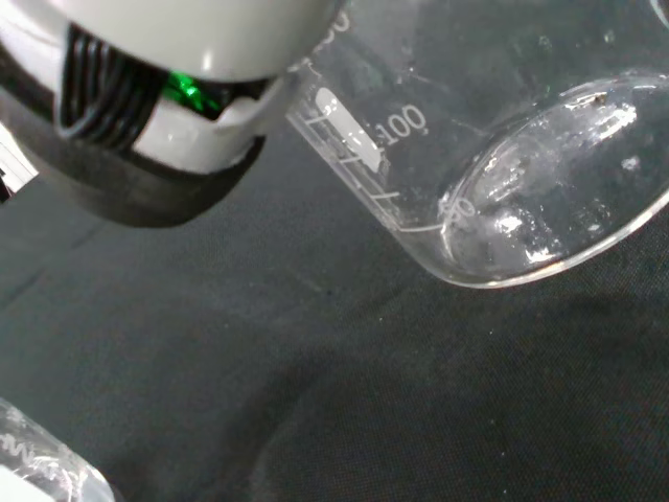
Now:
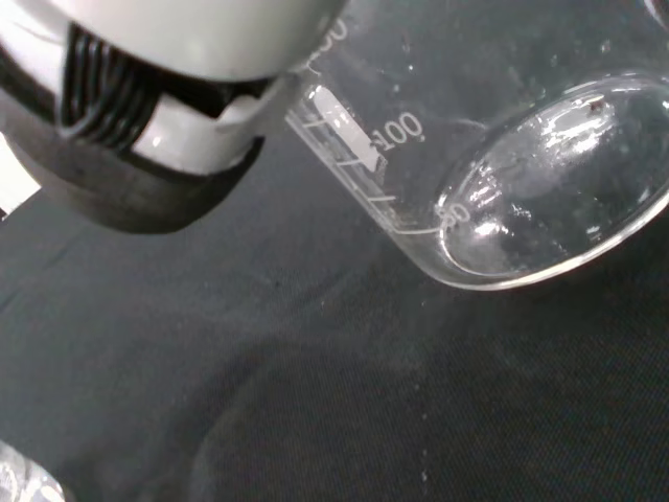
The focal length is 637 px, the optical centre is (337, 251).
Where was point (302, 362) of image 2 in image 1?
[363, 380]
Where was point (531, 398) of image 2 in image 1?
[619, 447]
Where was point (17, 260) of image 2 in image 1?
[40, 237]
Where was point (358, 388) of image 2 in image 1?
[426, 415]
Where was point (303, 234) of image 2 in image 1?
[354, 242]
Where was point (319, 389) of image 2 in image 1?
[384, 411]
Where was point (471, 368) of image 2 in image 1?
[551, 407]
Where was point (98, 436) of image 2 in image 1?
[145, 435]
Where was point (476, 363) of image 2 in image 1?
[556, 402]
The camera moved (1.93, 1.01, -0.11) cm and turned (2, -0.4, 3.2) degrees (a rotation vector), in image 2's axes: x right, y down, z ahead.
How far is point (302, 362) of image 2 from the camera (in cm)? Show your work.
Match in image 1: (363, 380)
Lens distortion: small
Without the rotation = (363, 380) rotated by (-2, 0.4, -3.2) degrees = (376, 402)
Shift in x = 376 - 302 = 74 px
Pixels from centre = 376 - 337 = 39 px
Depth = (focal length * move right - pixels from centre * move ahead) / shift = (637 * 1.93 - 39 * (-0.11)) / 74 = (1229.41 - (-4.29)) / 74 = 1233.7 / 74 = 16.7 cm
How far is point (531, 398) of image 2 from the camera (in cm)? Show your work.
Match in image 1: (619, 447)
Lens distortion: small
Without the rotation = (619, 447) rotated by (-2, 0.4, -3.2) degrees = (639, 456)
Shift in x = 639 - 531 = 108 px
Pixels from centre = 639 - 337 = 302 px
Depth = (focal length * move right - pixels from centre * move ahead) / shift = (637 * 1.93 - 302 * (-0.11)) / 108 = (1229.41 - (-33.22)) / 108 = 1262.63 / 108 = 11.7 cm
